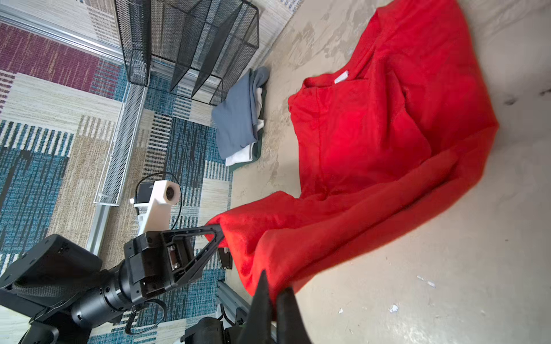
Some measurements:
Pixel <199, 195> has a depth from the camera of 768 mm.
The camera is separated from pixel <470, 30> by 193 mm.
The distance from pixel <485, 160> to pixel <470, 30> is 128 mm.
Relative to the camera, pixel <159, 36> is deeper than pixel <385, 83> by 384 mm.
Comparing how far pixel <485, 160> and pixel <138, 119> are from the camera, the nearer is pixel <485, 160>.
